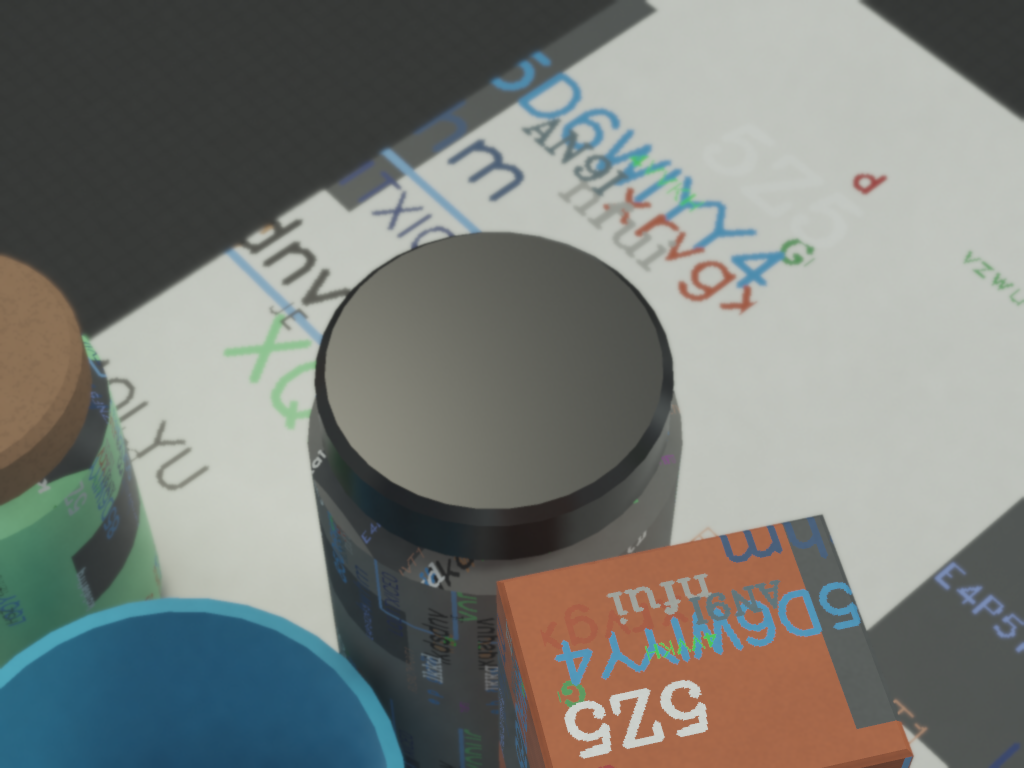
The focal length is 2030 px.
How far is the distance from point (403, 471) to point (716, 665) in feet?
0.291

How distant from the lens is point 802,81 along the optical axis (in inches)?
22.67

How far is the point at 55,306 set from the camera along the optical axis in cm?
40.6

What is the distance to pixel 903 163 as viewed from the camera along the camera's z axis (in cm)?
55.8

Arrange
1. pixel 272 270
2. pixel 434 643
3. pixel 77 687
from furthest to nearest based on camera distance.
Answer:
pixel 272 270
pixel 77 687
pixel 434 643

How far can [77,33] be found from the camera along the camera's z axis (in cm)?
144.8

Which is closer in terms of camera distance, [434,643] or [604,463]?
[604,463]

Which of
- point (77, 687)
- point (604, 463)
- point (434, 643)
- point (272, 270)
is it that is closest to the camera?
point (604, 463)

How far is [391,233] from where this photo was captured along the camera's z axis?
544mm

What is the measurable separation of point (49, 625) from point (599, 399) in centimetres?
15.3

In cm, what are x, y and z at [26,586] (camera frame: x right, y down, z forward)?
(-9.9, 4.1, 41.4)

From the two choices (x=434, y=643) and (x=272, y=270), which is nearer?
(x=434, y=643)

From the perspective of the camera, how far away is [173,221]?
1.349 metres

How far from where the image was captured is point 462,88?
1.417 m

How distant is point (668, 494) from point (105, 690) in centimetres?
12.4

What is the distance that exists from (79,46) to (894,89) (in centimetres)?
97.3

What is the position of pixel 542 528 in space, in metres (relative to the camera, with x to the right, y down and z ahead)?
(0.005, 0.023, 0.328)

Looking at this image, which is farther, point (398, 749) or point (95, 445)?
point (95, 445)

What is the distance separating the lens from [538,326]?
1.135ft

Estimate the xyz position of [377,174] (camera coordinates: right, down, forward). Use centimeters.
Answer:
(-3.7, -5.7, 55.6)

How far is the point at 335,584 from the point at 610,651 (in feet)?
0.411

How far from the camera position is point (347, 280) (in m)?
0.535

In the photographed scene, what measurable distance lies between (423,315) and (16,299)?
103mm
